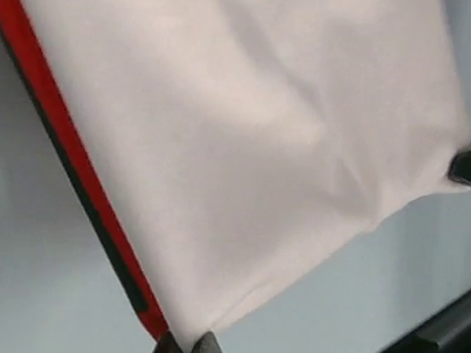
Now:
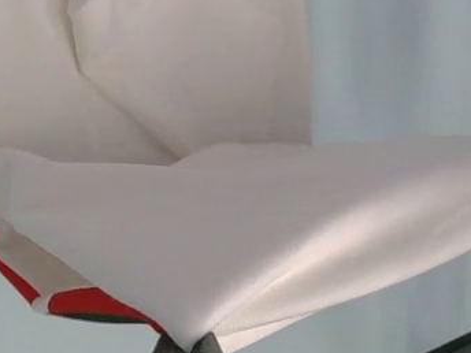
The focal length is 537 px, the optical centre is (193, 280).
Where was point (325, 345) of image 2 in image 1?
[387, 282]
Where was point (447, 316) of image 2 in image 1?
out of view
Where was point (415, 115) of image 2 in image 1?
out of view
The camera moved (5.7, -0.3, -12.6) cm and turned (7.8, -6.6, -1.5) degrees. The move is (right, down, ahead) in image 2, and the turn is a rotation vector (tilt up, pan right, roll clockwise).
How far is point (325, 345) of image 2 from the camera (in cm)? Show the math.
In image 1: (387, 282)
Lens distortion: small
Corrected for the turn = (387, 282) rotated by (-7.8, 6.6, 1.5) degrees = (462, 364)
Shift in x = 462 − 325 = 137 px
Pixels from centre = 462 − 193 = 269 px
Depth = (focal length × move right − pixels from centre × move ahead) ÷ shift = (537 × 5.7 − 269 × (-12.6)) ÷ 137 = (3060.9 − (-3389.4)) ÷ 137 = 6450.3 ÷ 137 = 47.1 cm
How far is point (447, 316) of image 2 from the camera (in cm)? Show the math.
In image 1: out of view, so can't triangulate
Depth by eye ≈ 57.4 cm
